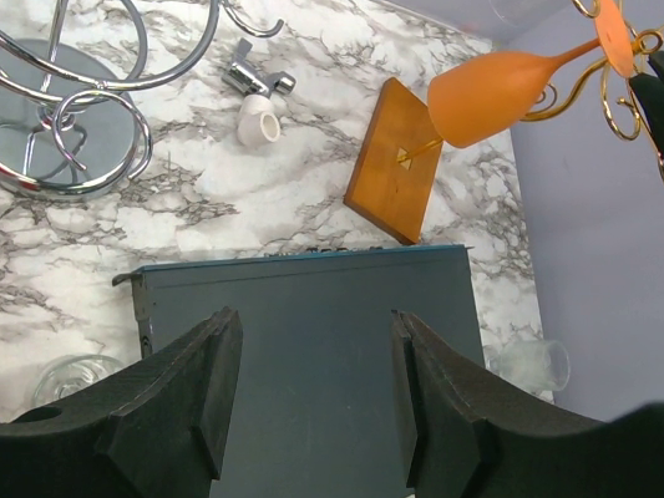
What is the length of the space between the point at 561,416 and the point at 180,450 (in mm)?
70

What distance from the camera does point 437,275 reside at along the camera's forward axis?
0.65 m

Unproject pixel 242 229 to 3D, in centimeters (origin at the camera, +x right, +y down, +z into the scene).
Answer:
(-9.9, -2.1, 54.1)

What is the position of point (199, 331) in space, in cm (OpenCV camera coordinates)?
(-3.3, 2.1, 12.2)

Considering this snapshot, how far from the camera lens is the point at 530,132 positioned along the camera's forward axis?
88.5 centimetres

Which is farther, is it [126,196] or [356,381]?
[356,381]

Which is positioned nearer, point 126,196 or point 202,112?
point 126,196

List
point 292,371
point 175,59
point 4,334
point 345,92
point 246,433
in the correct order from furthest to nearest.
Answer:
1. point 345,92
2. point 175,59
3. point 292,371
4. point 246,433
5. point 4,334

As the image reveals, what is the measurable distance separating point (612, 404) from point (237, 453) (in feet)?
2.10

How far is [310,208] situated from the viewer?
0.60 metres

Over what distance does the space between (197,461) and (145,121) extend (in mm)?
445

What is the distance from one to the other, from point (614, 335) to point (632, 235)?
16.2 centimetres

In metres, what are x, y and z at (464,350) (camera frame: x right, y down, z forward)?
(0.178, 0.137, 0.653)

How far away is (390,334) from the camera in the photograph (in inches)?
22.92

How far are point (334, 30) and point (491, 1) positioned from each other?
11.79 inches

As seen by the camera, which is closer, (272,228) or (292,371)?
(292,371)

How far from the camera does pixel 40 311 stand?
0.42 meters

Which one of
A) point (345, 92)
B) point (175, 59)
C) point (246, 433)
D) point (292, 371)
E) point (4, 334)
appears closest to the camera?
point (4, 334)

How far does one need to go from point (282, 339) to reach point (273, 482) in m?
0.14

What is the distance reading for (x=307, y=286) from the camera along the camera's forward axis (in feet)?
1.73

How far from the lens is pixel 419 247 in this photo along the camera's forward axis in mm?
639

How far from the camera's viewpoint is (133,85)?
0.842 ft

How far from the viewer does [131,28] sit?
50.9 cm
